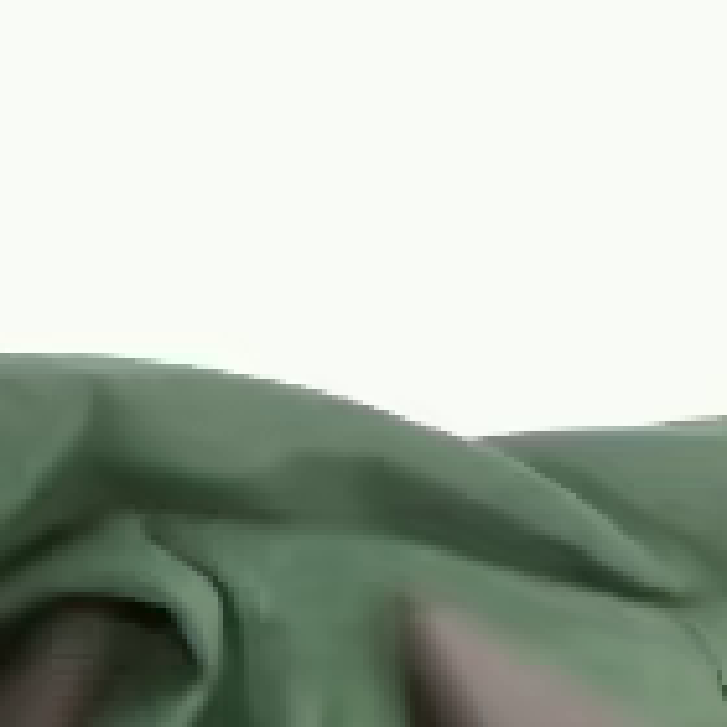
Depth of the spot at <443, 225> minus depth of the spot at <116, 38>?
(A) 32 mm (B) 21 mm (C) 48 mm
C
What's farther from the viewpoint: the spot at <480, 376> or the spot at <127, 168>?
(A) the spot at <480, 376> (B) the spot at <127, 168>
A
Estimate the camera's range to the spot at <594, 288>.
(A) 505 mm (B) 357 mm (C) 714 mm (D) 252 mm
D
Where along the depth axis is the spot at <641, 158>, counting from the camera?
(A) 247 mm (B) 497 mm (C) 174 mm (D) 350 mm
A
